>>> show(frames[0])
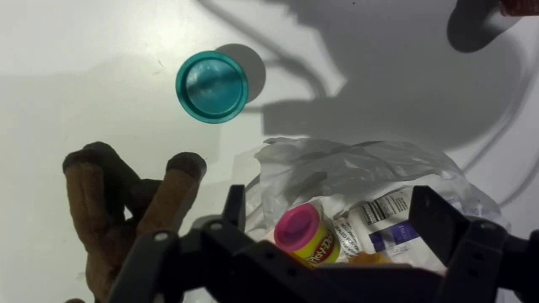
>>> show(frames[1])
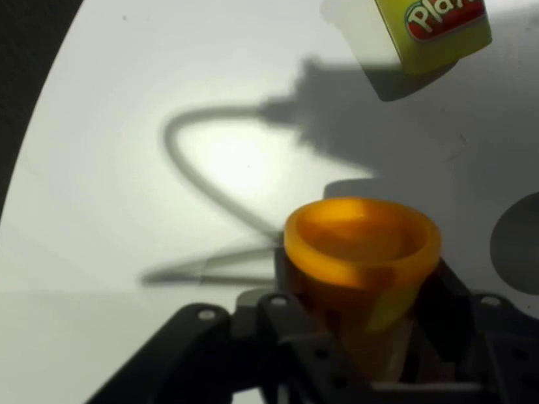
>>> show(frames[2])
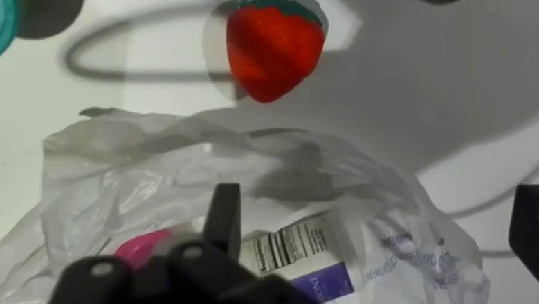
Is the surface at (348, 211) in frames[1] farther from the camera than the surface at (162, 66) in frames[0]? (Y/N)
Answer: N
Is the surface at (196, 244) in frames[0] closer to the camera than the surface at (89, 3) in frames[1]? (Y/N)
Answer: Y
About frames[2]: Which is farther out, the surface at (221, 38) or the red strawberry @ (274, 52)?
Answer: the surface at (221, 38)
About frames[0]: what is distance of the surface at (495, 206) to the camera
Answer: 0.336 meters
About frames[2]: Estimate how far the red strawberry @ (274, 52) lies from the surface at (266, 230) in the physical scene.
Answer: 0.116 meters
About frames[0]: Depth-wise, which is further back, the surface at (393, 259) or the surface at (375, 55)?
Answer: the surface at (393, 259)
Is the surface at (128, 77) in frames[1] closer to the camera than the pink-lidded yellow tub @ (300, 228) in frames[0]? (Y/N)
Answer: Y
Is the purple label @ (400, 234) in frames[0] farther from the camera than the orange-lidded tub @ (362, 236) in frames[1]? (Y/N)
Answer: Y
